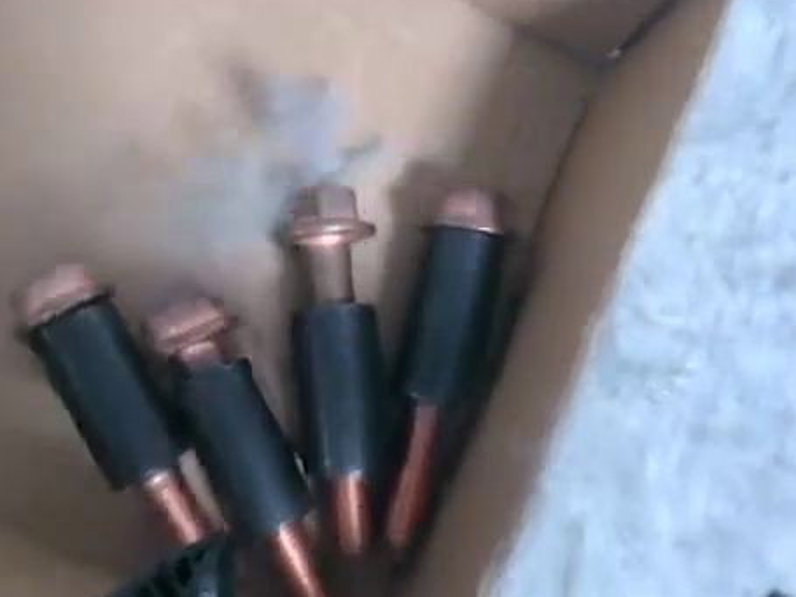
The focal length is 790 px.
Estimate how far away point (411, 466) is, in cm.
17.1
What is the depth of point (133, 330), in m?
0.17
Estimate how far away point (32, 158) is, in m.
0.17
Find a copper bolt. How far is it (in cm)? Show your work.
Pixel: (324, 226)
Edge pixels: (311, 188), (353, 281)
Span in pixels = sqrt((353 - 311)**2 + (281 - 188)**2) = 102 px
True span ~ 2.3 cm
Depth = focal length * true span / span in pixels = 790 * 2.3 / 102 = 17.8 cm
